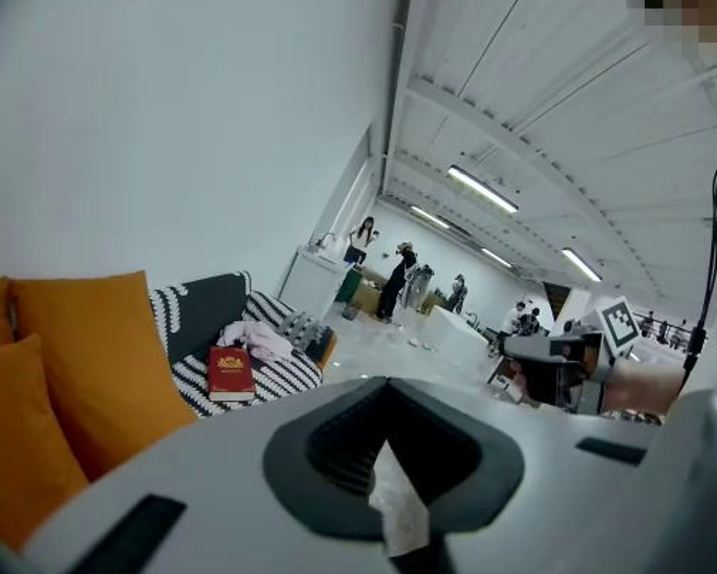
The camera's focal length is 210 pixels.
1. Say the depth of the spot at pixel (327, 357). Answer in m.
1.3
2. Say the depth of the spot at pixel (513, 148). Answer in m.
1.5
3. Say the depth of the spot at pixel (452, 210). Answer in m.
4.6
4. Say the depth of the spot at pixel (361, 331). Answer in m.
2.8
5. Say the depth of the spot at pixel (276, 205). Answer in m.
1.2
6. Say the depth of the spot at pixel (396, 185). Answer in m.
4.6
